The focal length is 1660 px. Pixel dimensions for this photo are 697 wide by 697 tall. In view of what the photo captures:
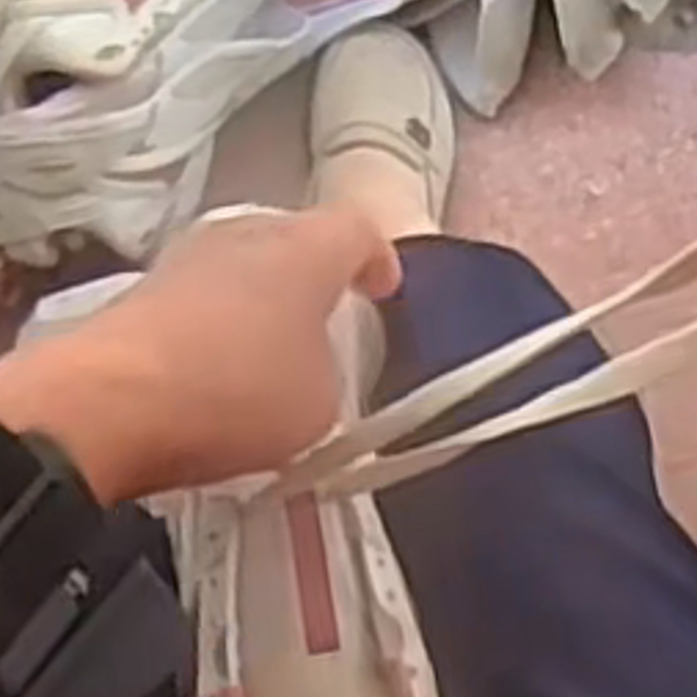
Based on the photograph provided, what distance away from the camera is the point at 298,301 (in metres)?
0.412

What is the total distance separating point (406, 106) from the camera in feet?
3.179

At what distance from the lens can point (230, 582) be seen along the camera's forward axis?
49.4 cm

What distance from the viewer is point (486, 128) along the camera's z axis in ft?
3.328

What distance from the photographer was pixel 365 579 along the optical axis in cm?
50.4

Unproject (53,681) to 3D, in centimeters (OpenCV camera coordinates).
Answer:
(-6.3, 7.1, 37.2)

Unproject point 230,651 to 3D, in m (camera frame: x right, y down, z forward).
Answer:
(-0.034, 0.086, 0.489)

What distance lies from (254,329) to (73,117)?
507 mm

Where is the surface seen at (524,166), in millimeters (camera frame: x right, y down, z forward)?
(108, -111, 1007)

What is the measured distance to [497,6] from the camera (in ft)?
3.215

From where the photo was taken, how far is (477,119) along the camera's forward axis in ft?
3.331

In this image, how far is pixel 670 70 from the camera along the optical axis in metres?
1.044

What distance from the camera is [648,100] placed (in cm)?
103.4
